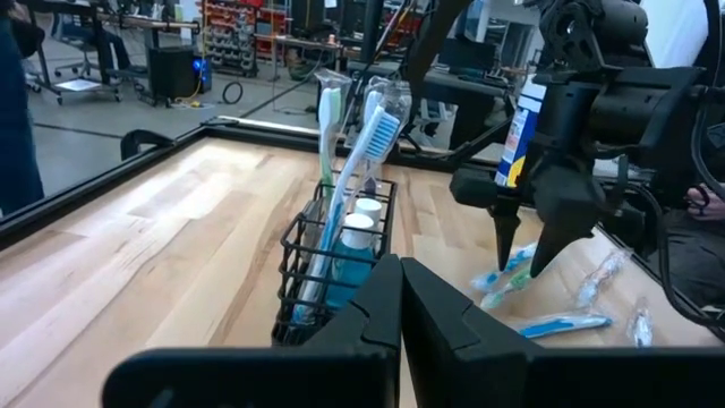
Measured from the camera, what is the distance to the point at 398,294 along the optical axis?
7.9 cm

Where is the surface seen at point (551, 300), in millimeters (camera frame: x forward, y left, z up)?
(419, -213, -107)

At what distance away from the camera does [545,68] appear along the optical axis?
36.8cm

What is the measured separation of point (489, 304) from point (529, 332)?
0.159 feet

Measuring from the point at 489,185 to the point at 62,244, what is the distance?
0.46m

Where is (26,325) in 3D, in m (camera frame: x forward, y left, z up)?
(0.300, 0.280, -0.098)

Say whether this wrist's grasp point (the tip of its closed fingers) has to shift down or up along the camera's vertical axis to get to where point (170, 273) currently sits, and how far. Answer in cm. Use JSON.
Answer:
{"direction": "down", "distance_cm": 4.9}

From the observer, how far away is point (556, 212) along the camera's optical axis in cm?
32.6

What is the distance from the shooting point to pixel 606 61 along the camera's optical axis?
326 mm

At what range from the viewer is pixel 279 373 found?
3.5 centimetres

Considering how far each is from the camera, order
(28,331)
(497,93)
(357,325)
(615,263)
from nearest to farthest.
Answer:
(357,325) → (28,331) → (615,263) → (497,93)

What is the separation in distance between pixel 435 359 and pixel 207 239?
41.5 cm

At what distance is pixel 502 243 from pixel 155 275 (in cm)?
36.8

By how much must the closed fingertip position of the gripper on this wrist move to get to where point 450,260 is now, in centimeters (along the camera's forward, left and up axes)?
(35.8, -9.8, -4.8)

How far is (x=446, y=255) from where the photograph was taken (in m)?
0.47

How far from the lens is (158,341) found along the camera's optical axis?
305 mm

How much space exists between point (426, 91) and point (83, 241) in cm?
93.5

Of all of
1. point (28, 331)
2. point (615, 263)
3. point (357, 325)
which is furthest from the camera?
point (615, 263)

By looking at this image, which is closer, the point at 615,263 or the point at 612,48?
the point at 612,48

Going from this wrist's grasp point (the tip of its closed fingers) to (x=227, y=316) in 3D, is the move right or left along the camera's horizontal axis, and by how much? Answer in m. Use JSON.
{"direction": "left", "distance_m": 0.138}

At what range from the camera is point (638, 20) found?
0.33 meters

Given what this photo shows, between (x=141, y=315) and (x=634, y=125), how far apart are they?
45.3 centimetres

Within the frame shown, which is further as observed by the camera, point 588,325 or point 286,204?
point 286,204

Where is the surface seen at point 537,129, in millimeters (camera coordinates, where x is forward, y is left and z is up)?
(375, -177, 80)

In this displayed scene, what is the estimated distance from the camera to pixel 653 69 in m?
0.31

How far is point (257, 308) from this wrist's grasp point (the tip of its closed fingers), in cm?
27.9

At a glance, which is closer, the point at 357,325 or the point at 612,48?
the point at 357,325
